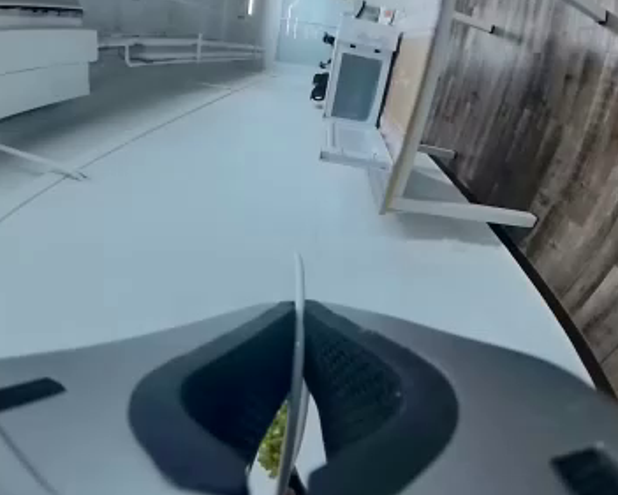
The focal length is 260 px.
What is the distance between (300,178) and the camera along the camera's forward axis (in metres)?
1.267

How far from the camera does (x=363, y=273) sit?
841mm

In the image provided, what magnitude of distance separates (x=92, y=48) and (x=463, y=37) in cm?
278.8

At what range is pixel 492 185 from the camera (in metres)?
1.269

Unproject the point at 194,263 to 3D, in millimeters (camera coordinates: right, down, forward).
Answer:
(-330, 55, 752)

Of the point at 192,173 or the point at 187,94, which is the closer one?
the point at 192,173

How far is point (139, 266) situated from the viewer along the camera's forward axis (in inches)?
27.35

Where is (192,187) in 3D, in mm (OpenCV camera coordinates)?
(-494, -238, 1048)

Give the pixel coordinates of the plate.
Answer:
[294,390]

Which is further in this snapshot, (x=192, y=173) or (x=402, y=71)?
(x=192, y=173)

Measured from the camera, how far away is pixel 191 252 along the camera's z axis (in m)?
0.778

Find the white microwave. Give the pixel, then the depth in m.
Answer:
(356, 83), 0.942 m

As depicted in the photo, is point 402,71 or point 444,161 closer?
point 402,71

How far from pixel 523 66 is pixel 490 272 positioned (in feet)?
3.464

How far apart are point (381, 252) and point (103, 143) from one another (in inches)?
62.25

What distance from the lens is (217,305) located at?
66.5 centimetres

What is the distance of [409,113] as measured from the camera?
700 mm

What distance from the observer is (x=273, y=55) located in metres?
4.549

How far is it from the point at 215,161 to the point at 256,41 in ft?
16.031
